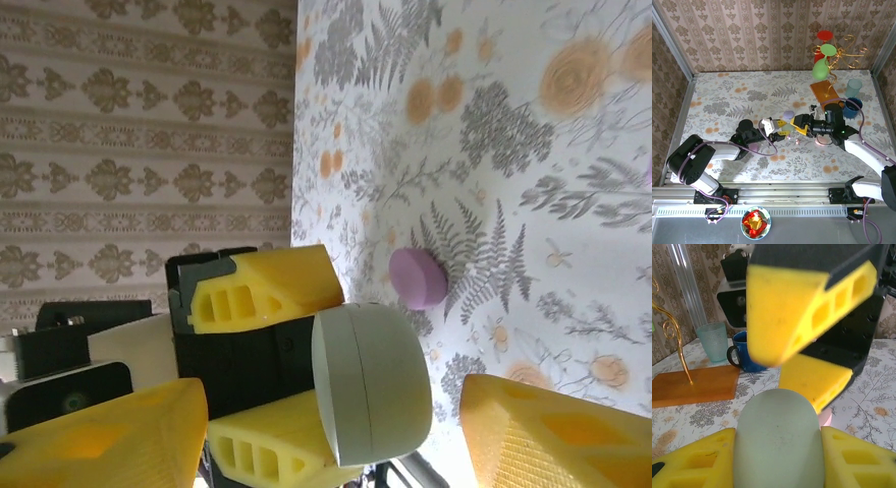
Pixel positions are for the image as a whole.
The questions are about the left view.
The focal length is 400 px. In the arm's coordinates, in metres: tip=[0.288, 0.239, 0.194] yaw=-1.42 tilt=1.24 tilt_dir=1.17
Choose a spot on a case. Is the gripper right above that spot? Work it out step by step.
Case: at (381, 380)
Spot straight below the gripper: (333, 394)
Error right in the picture ≈ 0.009 m
Error up in the picture ≈ 0.004 m
Picture right, in the arm's axes = (cos(yaw), sin(yaw)) = (cos(-1.42), sin(-1.42)) = (0.150, -0.989)
Picture up, in the arm's axes = (-sin(yaw), cos(yaw)) = (0.989, 0.150)
Move = error right · picture right + error up · picture up = 0.009 · (0.150, -0.989) + 0.004 · (0.989, 0.150) = (0.005, -0.008) m
Target = tip + move = (0.288, 0.239) + (0.005, -0.008) = (0.293, 0.231) m
Length of the move = √(0.005² + (-0.008)²) = 0.009 m
Lined up (within 0.02 m)? 0.009 < 0.02, so yes
